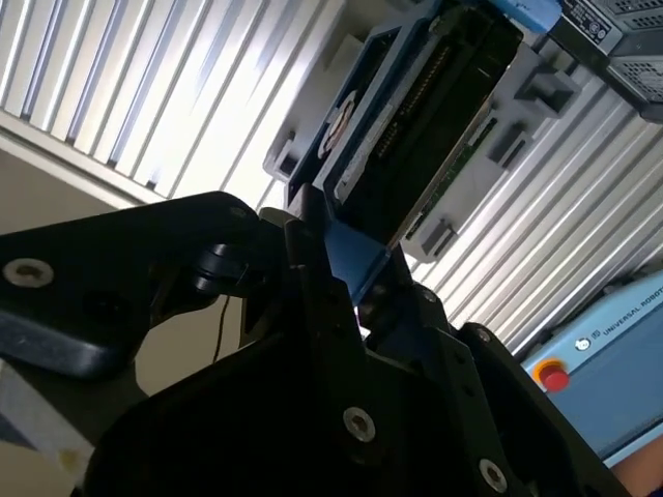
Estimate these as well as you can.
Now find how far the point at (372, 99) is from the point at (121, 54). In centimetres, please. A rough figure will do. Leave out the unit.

31

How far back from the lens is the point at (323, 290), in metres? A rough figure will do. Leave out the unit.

0.09

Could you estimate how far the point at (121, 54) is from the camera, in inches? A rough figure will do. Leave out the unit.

14

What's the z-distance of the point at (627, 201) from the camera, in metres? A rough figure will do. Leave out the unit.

0.43

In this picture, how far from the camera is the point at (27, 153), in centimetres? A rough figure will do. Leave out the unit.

38

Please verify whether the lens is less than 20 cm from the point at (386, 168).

yep

